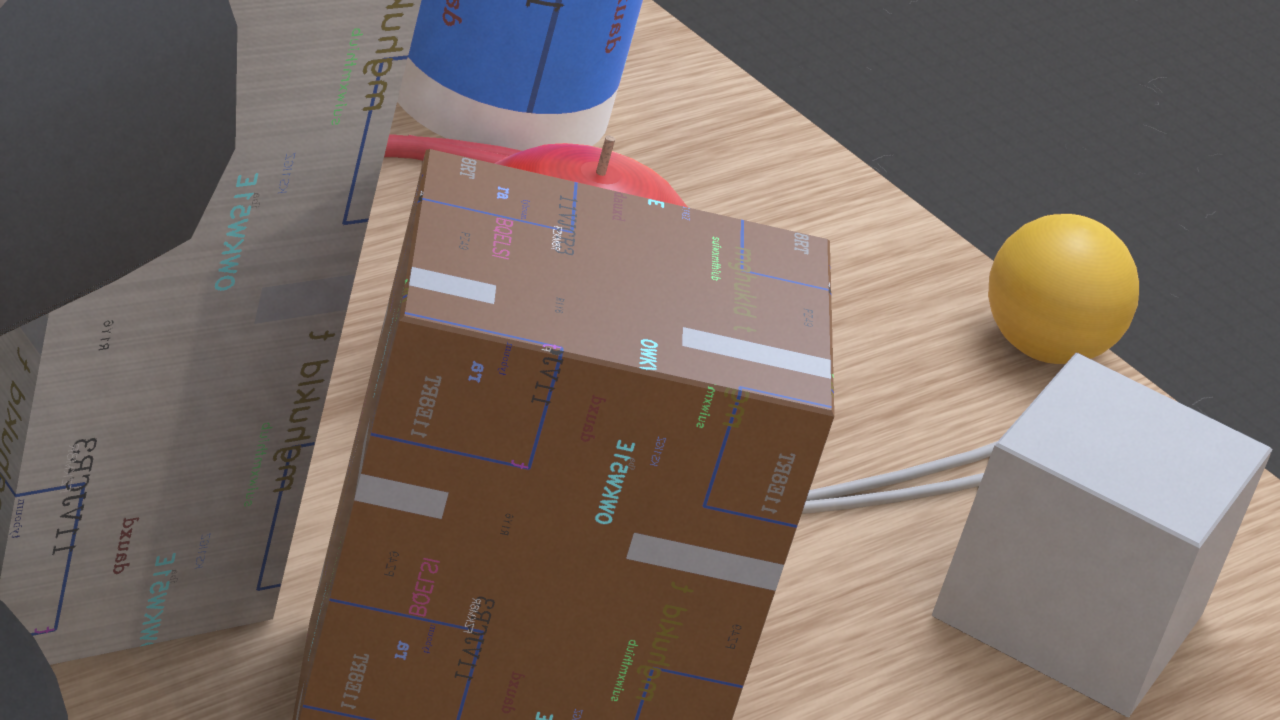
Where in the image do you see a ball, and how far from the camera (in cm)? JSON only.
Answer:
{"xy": [1063, 288], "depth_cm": 95.9}

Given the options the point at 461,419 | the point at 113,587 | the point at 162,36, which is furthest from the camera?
the point at 113,587

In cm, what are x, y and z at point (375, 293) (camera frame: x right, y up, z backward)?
(-6.9, 1.7, -93.3)

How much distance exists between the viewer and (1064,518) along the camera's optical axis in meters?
0.847

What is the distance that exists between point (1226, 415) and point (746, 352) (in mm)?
1637

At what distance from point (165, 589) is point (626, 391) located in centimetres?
14.2

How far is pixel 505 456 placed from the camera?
709 mm

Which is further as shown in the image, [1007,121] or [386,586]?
[1007,121]

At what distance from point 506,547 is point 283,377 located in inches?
3.00

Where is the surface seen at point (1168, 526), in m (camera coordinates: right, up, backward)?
(0.123, -0.039, -0.836)

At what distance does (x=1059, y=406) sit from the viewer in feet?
2.845

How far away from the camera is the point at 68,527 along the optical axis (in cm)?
76.0

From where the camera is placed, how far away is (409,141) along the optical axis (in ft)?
3.239

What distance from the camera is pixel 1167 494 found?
33.35 inches

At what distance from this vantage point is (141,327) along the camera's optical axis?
0.737 metres

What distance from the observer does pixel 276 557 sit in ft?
2.631

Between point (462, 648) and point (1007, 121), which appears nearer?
point (462, 648)
